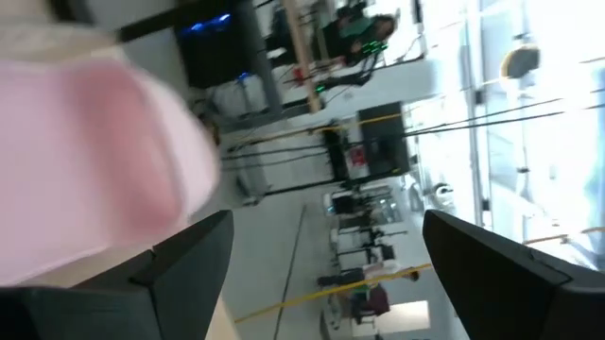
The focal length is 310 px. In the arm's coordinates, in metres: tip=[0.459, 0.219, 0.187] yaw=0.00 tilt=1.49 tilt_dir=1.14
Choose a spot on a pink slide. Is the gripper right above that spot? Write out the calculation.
Pink slide: at (85, 161)
Going straight down, the gripper lands at: (7, 264)
Offset right in the picture ≈ 0.001 m
Offset up in the picture ≈ 0.067 m
Picture right, in the arm's axes = (cos(yaw), sin(yaw)) = (cos(0.00), sin(0.00)) = (1.000, 0.000)
Picture up, in the arm's axes = (-sin(yaw), cos(yaw)) = (0.000, 1.000)
Move = offset right × picture right + offset up × picture up = 0.001 × (1.000, 0.000) + 0.067 × (0.000, 1.000) = (0.001, 0.067) m
Target = tip + move = (0.459, 0.219) + (0.001, 0.067) = (0.460, 0.286) m
Length of the move = √(0.001² + 0.067²) = 0.067 m
Lined up (within 0.02 m)? 0.067 ≥ 0.02, so no
